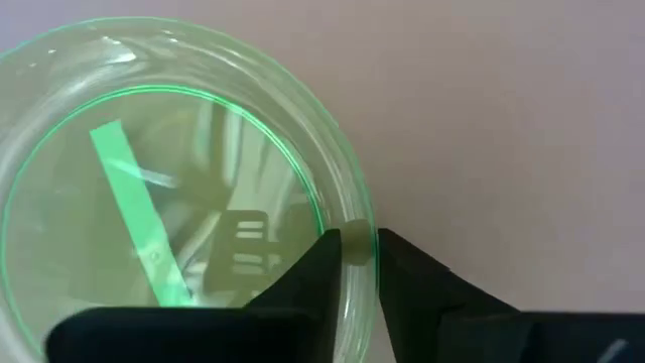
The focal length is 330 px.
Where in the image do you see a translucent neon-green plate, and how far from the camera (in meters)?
[182, 203], 0.121 meters

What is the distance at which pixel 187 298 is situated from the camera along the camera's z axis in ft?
0.40

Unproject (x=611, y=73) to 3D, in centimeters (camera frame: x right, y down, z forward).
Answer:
(8.2, -3.2, 9.2)

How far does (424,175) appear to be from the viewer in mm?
106

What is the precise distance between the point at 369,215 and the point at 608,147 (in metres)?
0.07

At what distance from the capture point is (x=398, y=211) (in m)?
0.11

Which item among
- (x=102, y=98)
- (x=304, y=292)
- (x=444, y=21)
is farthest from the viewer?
(x=102, y=98)

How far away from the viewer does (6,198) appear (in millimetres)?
132

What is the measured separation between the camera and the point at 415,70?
10.2 centimetres

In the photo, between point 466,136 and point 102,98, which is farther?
point 102,98

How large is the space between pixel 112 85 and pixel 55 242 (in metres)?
0.07

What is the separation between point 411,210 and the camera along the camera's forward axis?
0.11m

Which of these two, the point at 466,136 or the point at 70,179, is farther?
the point at 70,179

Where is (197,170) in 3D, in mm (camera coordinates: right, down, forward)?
(-47, -5, 119)

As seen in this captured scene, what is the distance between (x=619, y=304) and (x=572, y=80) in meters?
0.07

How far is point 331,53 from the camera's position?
0.11 meters

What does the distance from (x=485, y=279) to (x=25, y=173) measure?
17.9 centimetres

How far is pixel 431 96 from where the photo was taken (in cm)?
10.2
